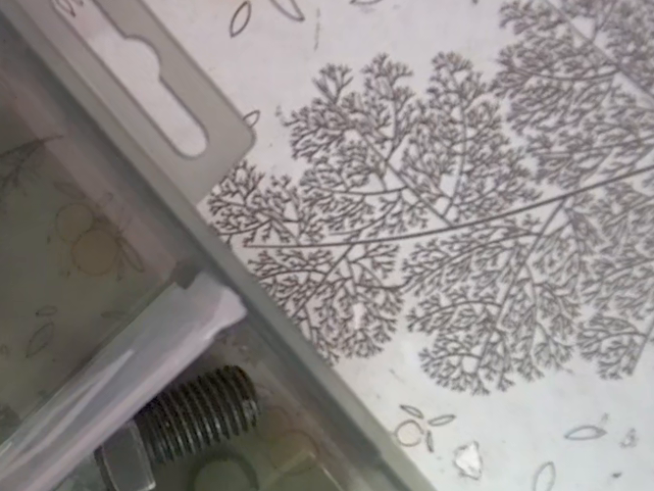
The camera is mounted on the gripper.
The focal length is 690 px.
Taking depth into account, what's the distance between the spot at pixel (252,480) and the spot at pixel (621,237)? Answer in centimetres. Leave out the unit. 8.7
Taking depth into account, what's the distance between the spot at pixel (155,408) and the spot at pixel (584,356)? Answer in centimetres. Leave out the unit. 8.9
Taking depth into account, what's the distance between the spot at pixel (51,135) and the spot at pixel (563,226)? Answer in centimetres. Leave out the unit. 10.6
Where along the depth axis is the spot at pixel (584,356), counting from the camera? Answer in centimetres. Leave out the unit. 17.0
Which sits in front relative to the camera, the spot at pixel (51,135) or the spot at pixel (563,226)? spot at pixel (51,135)
Compute the depth of the spot at pixel (621,237) in camera coordinates. Answer in centimetres. Leave out the unit. 17.0
What's the z-distance of the spot at pixel (252,480) from the camera? Answer in centimetres. Leave out the unit. 15.2
